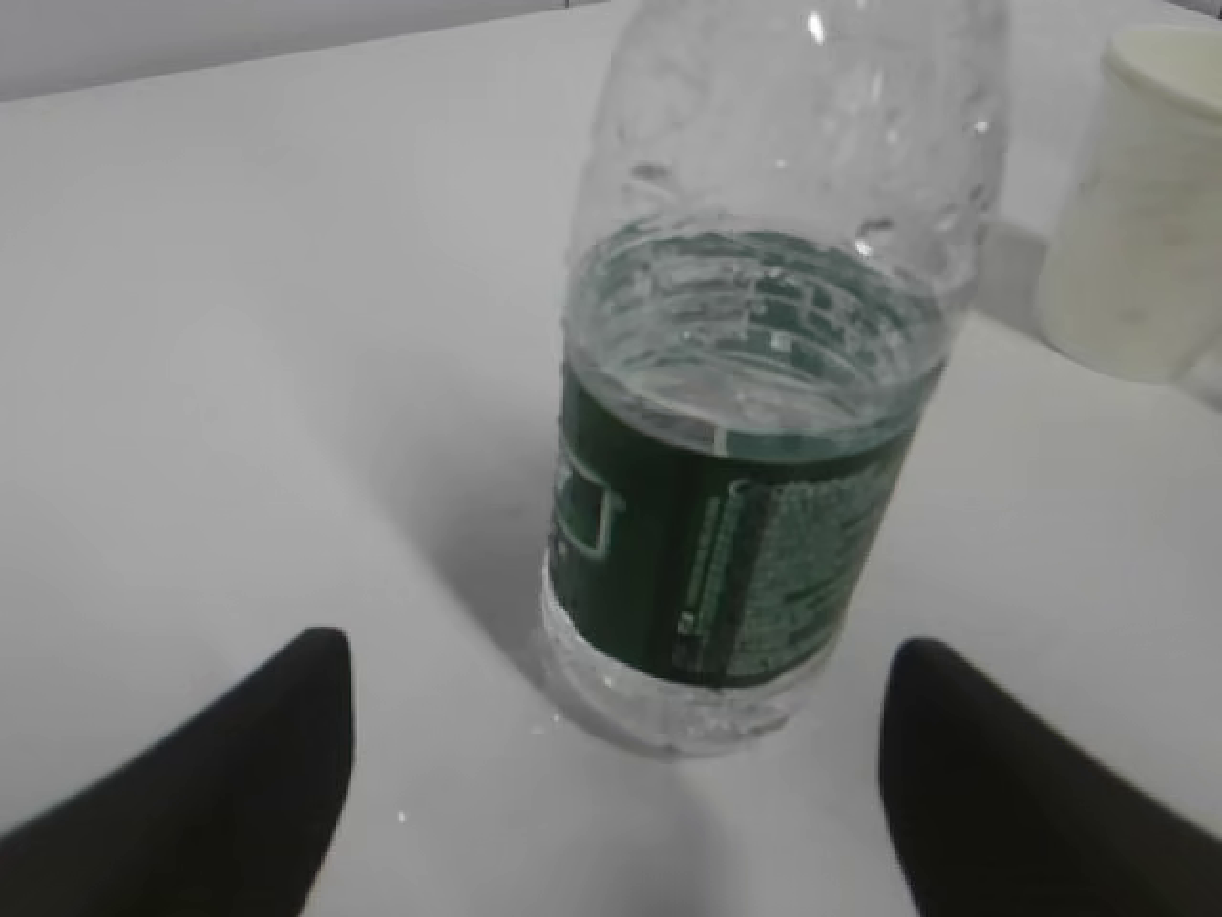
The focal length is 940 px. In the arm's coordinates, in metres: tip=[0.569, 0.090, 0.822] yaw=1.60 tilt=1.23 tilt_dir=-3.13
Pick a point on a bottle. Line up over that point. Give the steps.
Bottle: at (755, 400)
Going straight down, the gripper lands at: (599, 882)
Gap right in the picture ≈ 0.015 m
Gap up in the picture ≈ 0.030 m
Picture right, in the arm's axes = (cos(yaw), sin(yaw)) = (cos(1.60), sin(1.60)) = (-0.029, 1.000)
Picture up, in the arm's axes = (-sin(yaw), cos(yaw)) = (-1.000, -0.029)
Move = gap right × picture right + gap up × picture up = 0.015 × (-0.029, 1.000) + 0.030 × (-1.000, -0.029) = (-0.030, 0.014) m
New position = tip + move = (0.569, 0.090) + (-0.030, 0.014) = (0.539, 0.104) m
Distance to move = √((-0.030)² + 0.014²) = 0.033 m
Lined up to begin with (within 0.02 m)? 0.033 ≥ 0.02, so no
